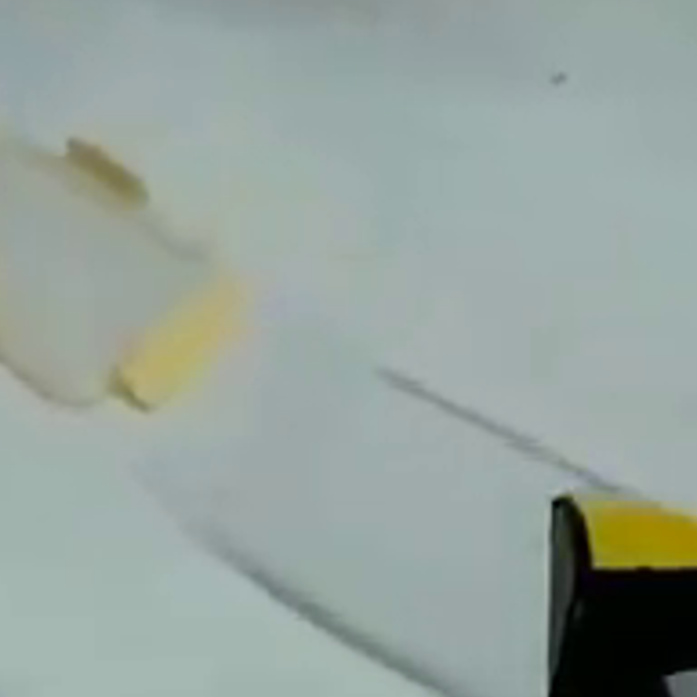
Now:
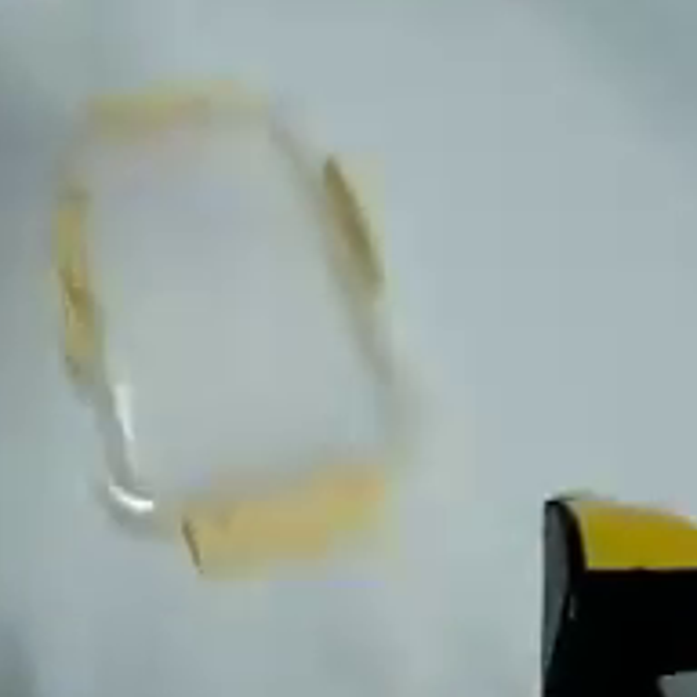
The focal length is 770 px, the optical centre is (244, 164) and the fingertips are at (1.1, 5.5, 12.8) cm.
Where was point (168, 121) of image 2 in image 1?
out of view
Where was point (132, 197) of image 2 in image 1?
out of view
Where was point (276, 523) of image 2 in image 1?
[170, 355]
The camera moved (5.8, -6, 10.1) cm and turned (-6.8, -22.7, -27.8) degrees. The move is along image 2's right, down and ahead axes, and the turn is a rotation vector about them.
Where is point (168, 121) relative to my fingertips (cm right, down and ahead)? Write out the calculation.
Match in image 1: out of view, so can't triangulate
Depth by eye ≈ 33.1 cm
Right of the camera = (x − centre x) × depth ÷ focal length = (168 − 244) × 33.1 ÷ 770 = -3.3 cm
Down from the camera = (y − centre y) × depth ÷ focal length = (121 − 164) × 33.1 ÷ 770 = -1.8 cm
From the fingertips = (right, down, depth) − fingertips = (-3.3, -1.8, 33.1) − (1.1, 5.5, 12.8) = (-4.4, -7.3, 20.3) cm
Between the fingers? no
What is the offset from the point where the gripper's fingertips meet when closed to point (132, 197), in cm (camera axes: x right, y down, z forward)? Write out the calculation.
Match in image 1: out of view, so can't triangulate
Depth by eye ≈ 29.9 cm
Right of the camera = (x − centre x) × depth ÷ focal length = (132 − 244) × 29.9 ÷ 770 = -4.3 cm
Down from the camera = (y − centre y) × depth ÷ focal length = (197 − 164) × 29.9 ÷ 770 = 1.3 cm
From the fingertips = (right, down, depth) − fingertips = (-4.3, 1.3, 29.9) − (1.1, 5.5, 12.8) = (-5.4, -4.2, 17.1) cm
Between the fingers? no
